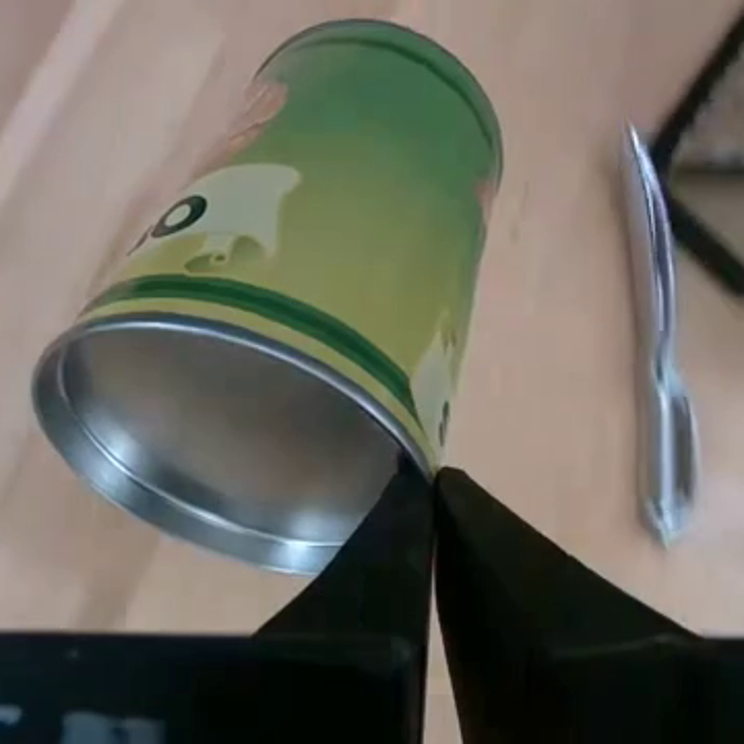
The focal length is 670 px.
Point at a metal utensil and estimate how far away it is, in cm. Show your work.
Position in the image: (668, 424)
Edges: (652, 165), (671, 538)
Apparent size = √((671 − 652)² + (538 − 165)²) = 373 px
True size ≈ 14.3 cm
Distance from the camera = focal length × true size / apparent size = 670 × 14.3 / 373 = 25.7 cm
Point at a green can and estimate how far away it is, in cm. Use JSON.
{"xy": [249, 375], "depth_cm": 12.7}
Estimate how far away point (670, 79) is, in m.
0.281
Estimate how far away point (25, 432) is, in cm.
20.2
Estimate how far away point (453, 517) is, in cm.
8.6
